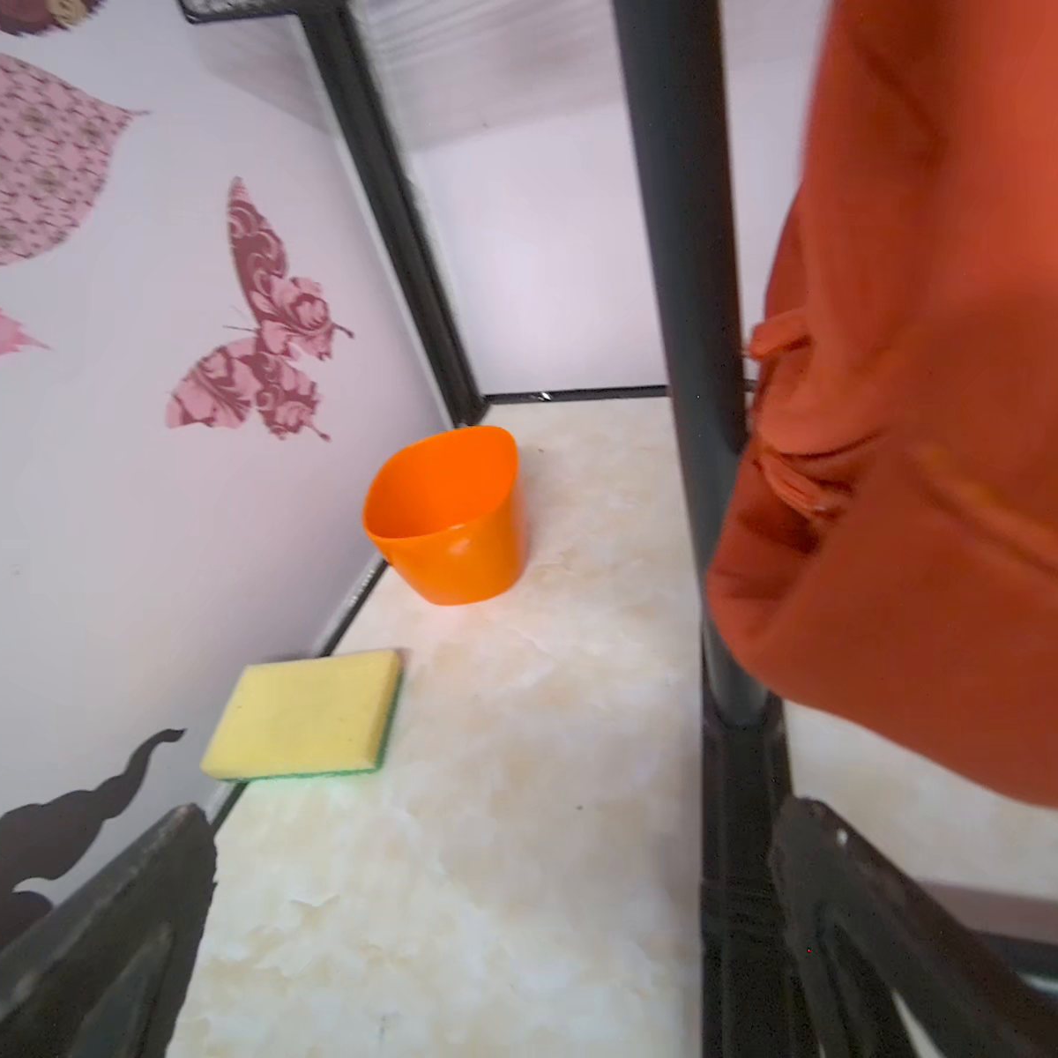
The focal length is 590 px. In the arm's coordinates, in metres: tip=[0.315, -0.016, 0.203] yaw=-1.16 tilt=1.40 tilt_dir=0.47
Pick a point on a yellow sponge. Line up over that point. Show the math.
Yellow sponge: at (308, 713)
Spot straight below the gripper: below the image
Error right in the image ≈ -0.168 m
Error up in the image ≈ 0.171 m
Image right, in the arm's axes = (cos(yaw), sin(yaw)) = (cos(-1.16), sin(-1.16)) = (0.399, -0.917)
Image up, in the arm's axes = (-sin(yaw), cos(yaw)) = (0.917, 0.399)
Move = error right × image right + error up × image up = -0.168 × (0.399, -0.917) + 0.171 × (0.917, 0.399) = (0.090, 0.222) m
New position = tip + move = (0.315, -0.016) + (0.090, 0.222) = (0.405, 0.206) m
Length of the move = √(0.090² + 0.222²) = 0.240 m
Lined up to begin with (within 0.02 m)? 0.240 ≥ 0.02, so no
